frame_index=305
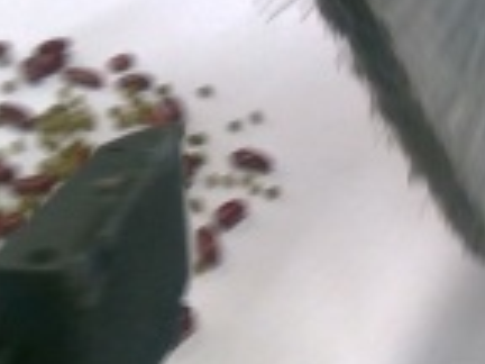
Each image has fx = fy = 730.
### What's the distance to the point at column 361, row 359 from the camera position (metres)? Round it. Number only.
0.23

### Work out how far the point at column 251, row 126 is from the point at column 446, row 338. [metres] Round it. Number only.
0.13

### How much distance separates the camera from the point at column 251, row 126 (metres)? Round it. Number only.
0.32

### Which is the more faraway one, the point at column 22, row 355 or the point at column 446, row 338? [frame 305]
point at column 446, row 338

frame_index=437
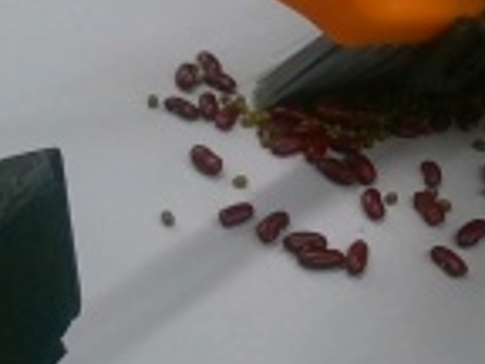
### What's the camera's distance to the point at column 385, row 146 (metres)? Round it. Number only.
0.30

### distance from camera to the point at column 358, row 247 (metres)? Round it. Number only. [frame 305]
0.27

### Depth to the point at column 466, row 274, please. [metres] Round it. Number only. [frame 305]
0.27

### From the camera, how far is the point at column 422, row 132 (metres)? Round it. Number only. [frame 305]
0.12

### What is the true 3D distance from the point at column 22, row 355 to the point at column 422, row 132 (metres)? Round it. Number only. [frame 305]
0.08

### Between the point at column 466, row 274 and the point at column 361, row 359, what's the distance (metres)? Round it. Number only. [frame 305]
0.06

